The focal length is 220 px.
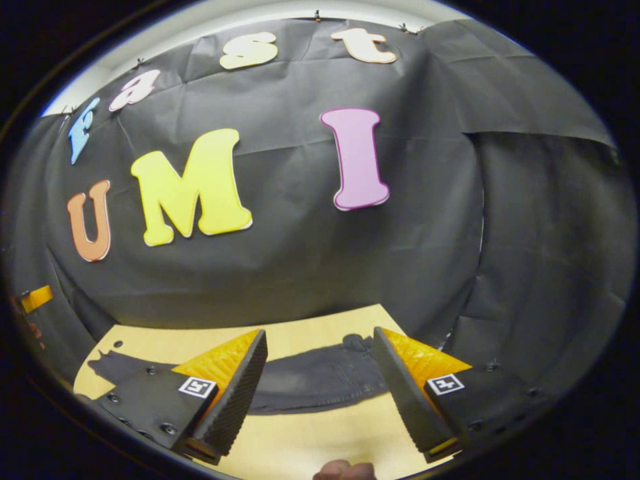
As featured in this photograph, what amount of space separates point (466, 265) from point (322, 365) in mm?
584

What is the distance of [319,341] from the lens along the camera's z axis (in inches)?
19.04

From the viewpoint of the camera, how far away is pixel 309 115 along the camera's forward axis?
0.434 m

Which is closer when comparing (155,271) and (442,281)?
(155,271)

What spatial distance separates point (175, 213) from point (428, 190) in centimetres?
66.1

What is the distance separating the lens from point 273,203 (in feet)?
1.556

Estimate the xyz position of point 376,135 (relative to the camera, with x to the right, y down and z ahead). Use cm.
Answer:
(13.9, -29.4, 45.8)

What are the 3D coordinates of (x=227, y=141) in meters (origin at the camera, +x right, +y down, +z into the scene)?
(-0.217, -0.266, 0.422)

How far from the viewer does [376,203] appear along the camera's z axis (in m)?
0.506

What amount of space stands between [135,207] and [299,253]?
1.573ft

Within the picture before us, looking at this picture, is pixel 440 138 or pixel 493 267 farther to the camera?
pixel 493 267

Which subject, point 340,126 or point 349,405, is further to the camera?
point 340,126

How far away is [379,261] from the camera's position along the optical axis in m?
0.553

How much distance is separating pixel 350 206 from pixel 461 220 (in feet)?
1.191

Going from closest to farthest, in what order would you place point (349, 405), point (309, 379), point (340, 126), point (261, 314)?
point (349, 405) → point (309, 379) → point (340, 126) → point (261, 314)

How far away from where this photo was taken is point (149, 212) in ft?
1.402

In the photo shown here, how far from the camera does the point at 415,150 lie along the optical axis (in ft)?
1.579

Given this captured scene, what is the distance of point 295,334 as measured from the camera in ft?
1.696

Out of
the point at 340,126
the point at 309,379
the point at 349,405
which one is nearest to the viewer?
the point at 349,405

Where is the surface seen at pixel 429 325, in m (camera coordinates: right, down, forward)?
(0.416, 0.364, 0.675)

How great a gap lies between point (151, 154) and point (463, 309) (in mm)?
1225

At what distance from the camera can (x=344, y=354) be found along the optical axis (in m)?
0.396

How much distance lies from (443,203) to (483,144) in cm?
30.2
